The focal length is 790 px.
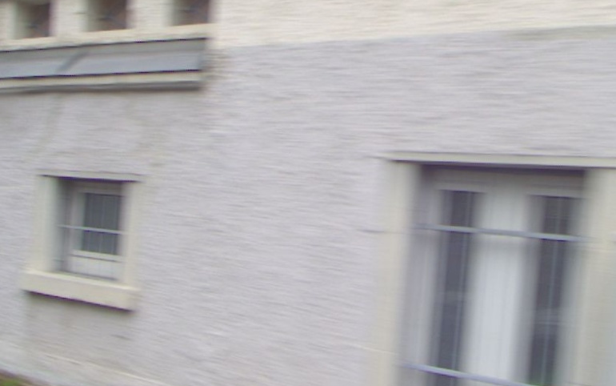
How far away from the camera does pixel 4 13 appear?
6.71 meters

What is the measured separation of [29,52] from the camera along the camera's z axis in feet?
21.1

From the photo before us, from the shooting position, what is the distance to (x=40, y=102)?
6.15 meters

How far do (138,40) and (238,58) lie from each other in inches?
43.0

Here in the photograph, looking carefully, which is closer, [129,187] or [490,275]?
[490,275]

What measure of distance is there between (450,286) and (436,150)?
77 centimetres

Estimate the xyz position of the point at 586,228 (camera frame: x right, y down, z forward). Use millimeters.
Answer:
(1378, 165, 3783)

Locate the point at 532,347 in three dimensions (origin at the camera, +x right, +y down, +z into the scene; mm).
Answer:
(1212, 794, 4101)

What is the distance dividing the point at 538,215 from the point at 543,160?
33 cm

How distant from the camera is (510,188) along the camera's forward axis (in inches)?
160

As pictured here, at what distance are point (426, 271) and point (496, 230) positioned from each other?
0.46 m

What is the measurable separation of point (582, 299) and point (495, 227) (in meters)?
0.59

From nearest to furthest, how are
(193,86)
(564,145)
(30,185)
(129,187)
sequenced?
(564,145)
(193,86)
(129,187)
(30,185)

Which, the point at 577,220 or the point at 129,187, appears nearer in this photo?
the point at 577,220

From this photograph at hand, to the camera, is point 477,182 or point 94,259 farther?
point 94,259

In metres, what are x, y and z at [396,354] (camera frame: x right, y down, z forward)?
(0.48, 0.84, 4.17)

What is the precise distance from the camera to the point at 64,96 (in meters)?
6.02

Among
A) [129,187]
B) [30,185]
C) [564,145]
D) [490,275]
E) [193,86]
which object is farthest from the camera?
[30,185]

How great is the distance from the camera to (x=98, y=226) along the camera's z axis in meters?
5.82

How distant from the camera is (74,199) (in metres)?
6.12

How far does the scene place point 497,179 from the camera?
13.5 feet

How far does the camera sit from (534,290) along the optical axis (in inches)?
158

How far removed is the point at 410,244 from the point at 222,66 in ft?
5.53
